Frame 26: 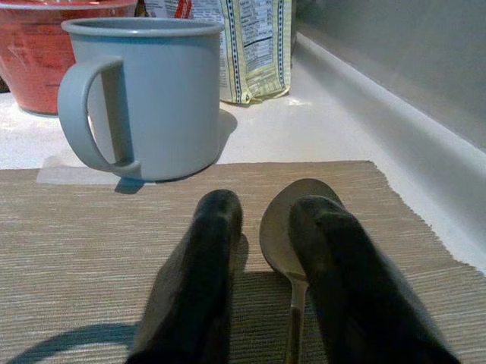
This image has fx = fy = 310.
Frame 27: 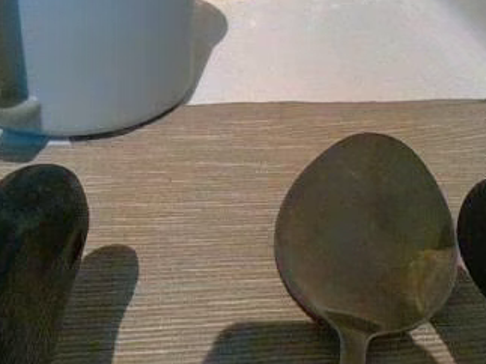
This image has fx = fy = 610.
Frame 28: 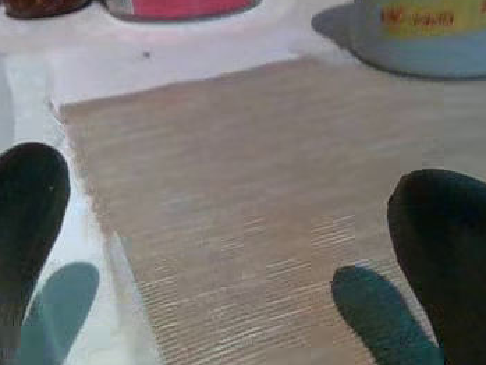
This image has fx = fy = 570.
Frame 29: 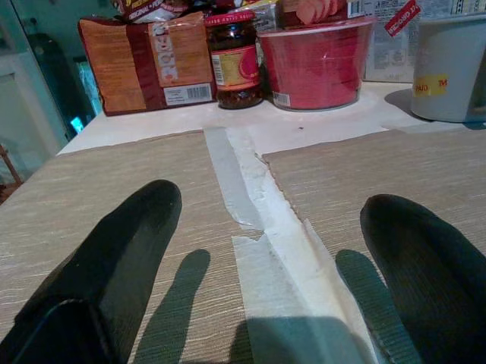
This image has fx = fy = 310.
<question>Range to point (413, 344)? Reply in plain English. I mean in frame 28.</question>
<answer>About 12.8 cm from the camera.</answer>
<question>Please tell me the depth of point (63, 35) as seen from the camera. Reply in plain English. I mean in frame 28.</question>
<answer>Estimated at 32.8 cm.</answer>
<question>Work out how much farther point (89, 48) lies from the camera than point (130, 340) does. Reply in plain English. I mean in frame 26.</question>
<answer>Close to 3.6 cm.</answer>
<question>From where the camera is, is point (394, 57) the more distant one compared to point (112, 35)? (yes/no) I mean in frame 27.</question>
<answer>yes</answer>
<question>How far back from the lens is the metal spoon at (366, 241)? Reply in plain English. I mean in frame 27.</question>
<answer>That's 14.3 cm.</answer>
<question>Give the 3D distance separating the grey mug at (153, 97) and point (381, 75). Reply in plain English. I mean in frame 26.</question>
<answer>They're about 18.2 cm apart.</answer>
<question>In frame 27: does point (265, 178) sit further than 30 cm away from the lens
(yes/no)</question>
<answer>no</answer>
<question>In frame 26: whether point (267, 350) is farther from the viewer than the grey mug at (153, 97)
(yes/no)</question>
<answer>no</answer>
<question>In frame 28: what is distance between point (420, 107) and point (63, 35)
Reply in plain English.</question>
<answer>roughly 21.3 cm</answer>
